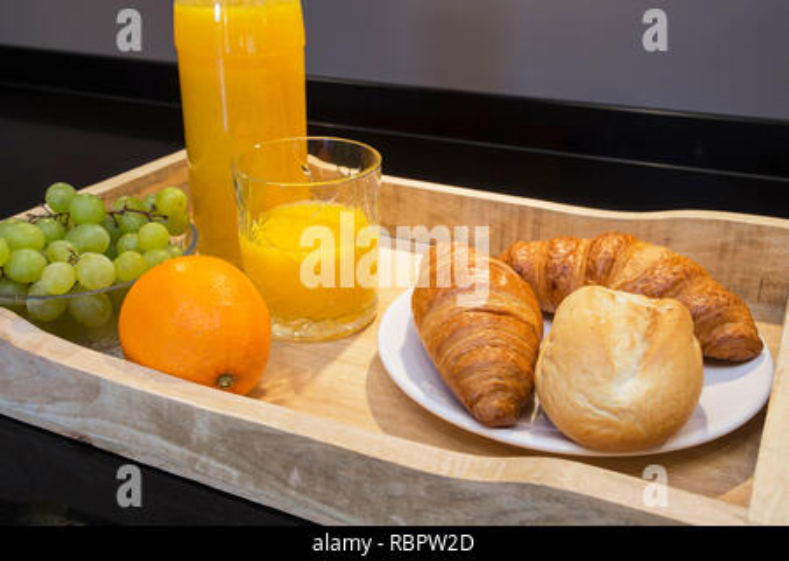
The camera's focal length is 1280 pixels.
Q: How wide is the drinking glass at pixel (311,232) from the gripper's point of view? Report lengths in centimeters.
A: 7.9
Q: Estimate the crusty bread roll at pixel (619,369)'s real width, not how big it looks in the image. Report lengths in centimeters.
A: 7.8
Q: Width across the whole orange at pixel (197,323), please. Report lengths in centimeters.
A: 7.6
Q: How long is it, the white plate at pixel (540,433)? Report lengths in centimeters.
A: 18.6
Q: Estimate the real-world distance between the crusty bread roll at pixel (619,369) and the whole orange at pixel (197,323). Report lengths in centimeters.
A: 20.9
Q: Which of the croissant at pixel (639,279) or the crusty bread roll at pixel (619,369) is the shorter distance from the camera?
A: crusty bread roll
